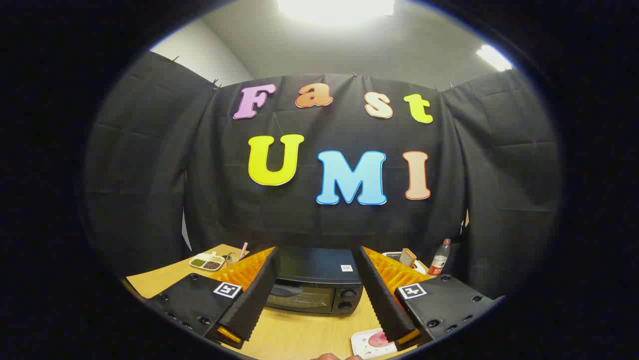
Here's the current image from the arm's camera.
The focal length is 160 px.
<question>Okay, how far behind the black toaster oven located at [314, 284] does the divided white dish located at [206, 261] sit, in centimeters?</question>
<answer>around 18.6 cm</answer>
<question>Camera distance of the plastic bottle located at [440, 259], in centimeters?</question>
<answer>around 44.3 cm</answer>
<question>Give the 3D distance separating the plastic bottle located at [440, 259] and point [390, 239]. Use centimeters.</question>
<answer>around 31.7 cm</answer>
